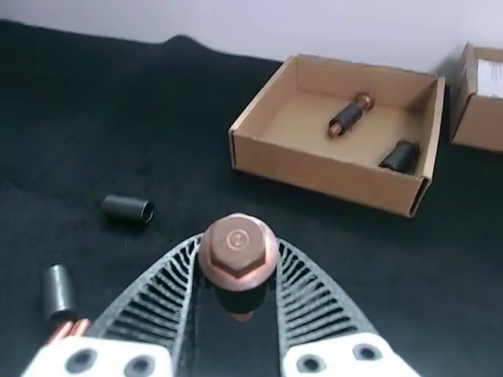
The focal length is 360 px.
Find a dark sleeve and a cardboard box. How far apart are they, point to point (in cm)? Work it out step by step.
Dark sleeve: at (126, 209), depth: about 26.3 cm
Cardboard box: at (314, 169), depth: about 27.2 cm
Difference in the image plane: about 14.3 cm
Depth difference = 27.2 - 26.3 = 0.9 cm
Total distance = sqrt(difference in the image plane^2 + depth difference^2) = sqrt(14.3^2 + 0.9^2) = 14.3 cm
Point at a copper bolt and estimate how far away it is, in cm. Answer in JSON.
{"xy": [238, 250], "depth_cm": 11.0}
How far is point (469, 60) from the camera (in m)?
0.340
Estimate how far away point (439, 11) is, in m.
0.366
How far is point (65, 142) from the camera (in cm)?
35.0
